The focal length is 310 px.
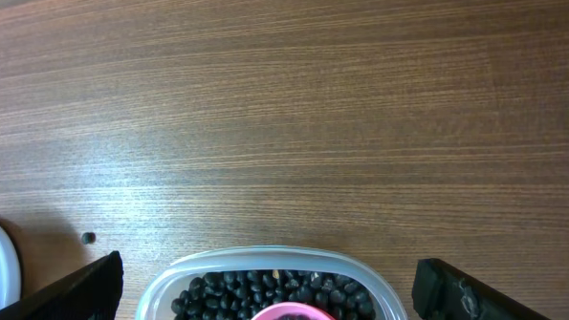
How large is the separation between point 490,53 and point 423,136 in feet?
0.28

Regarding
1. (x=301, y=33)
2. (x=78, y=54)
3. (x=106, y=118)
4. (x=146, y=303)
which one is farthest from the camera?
(x=78, y=54)

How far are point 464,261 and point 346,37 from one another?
201 millimetres

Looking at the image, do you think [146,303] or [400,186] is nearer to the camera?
[146,303]

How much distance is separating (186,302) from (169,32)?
0.26m

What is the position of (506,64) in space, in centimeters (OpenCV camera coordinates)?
(17.3, -7.5, 24.5)

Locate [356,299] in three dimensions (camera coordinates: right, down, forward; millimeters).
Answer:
(46, 89, 199)

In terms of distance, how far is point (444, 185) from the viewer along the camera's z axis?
0.780 feet

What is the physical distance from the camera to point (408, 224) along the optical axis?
23.7 centimetres

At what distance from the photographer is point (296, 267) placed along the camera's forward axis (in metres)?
0.18

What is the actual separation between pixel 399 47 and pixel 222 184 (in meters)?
0.19

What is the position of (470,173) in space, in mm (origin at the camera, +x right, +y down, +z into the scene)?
(139, 10, 236)

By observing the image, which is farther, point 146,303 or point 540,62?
point 540,62

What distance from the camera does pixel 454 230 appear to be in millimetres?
231

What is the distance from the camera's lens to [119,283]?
9.2 centimetres

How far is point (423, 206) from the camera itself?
238 millimetres

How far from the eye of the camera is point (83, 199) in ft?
0.97

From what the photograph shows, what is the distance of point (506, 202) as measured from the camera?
0.23 meters

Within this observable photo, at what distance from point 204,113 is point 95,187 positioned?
5.18 inches

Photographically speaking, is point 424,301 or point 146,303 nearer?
point 424,301

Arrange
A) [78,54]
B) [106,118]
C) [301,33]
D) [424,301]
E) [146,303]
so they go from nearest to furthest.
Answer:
[424,301]
[146,303]
[301,33]
[106,118]
[78,54]

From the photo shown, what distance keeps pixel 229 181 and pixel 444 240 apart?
0.572 feet

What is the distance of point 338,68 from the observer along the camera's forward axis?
270mm
